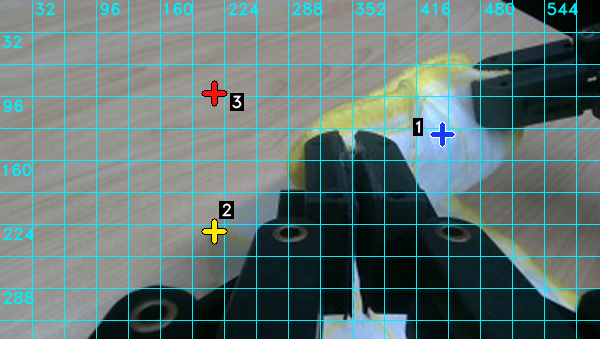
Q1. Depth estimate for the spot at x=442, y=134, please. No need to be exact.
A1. 154 millimetres.

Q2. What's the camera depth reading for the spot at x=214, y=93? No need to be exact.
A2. 272 millimetres.

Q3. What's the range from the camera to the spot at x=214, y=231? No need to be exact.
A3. 204 millimetres.

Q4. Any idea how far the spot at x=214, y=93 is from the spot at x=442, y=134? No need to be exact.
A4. 166 millimetres.

